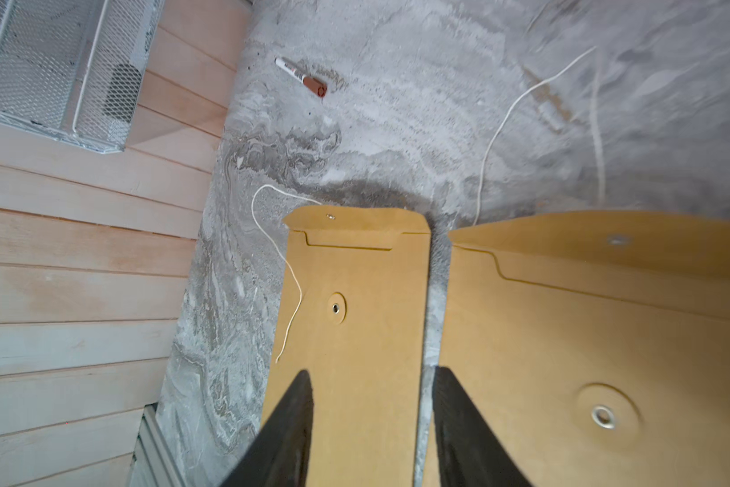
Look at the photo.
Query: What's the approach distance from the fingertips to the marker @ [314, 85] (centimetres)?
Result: 31.0 cm
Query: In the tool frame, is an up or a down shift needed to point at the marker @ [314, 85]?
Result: up
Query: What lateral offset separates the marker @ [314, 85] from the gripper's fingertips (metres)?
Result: 0.074 m left
